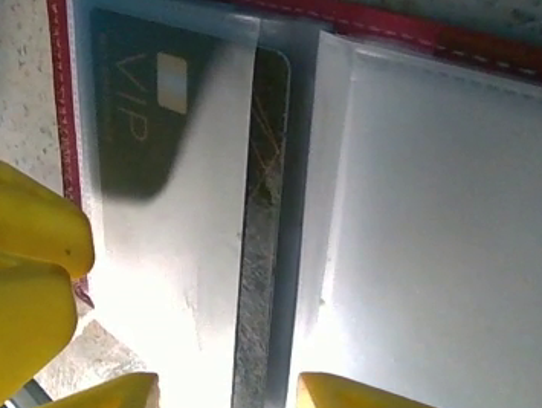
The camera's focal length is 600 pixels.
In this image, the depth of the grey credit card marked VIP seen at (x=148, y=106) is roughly twelve centimetres.
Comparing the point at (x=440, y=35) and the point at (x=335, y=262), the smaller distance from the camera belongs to the point at (x=440, y=35).
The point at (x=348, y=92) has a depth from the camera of nine centimetres.
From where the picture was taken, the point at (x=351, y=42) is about nine centimetres away.
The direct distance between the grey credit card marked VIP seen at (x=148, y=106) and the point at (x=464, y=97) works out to seven centimetres.
